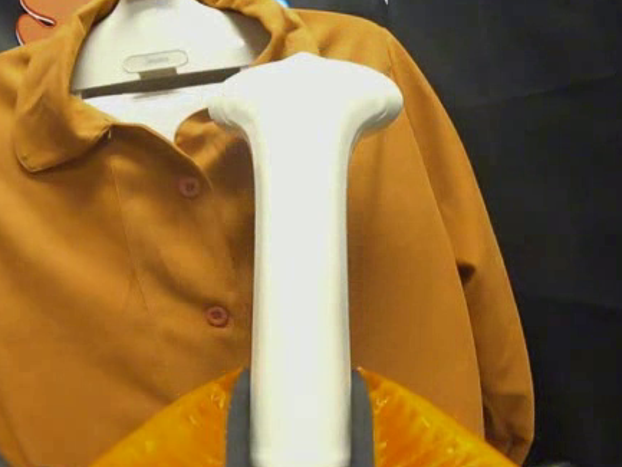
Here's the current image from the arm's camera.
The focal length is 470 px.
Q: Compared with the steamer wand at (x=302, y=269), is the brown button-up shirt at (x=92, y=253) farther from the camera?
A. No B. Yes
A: B
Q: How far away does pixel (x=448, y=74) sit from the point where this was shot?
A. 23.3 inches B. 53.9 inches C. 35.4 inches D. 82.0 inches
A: C
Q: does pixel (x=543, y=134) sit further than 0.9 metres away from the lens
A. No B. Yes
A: A
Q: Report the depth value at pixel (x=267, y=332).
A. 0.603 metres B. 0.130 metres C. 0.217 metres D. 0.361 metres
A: B
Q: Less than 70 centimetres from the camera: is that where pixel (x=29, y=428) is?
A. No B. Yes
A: B
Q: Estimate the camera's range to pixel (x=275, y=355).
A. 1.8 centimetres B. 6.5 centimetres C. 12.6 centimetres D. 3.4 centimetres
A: C
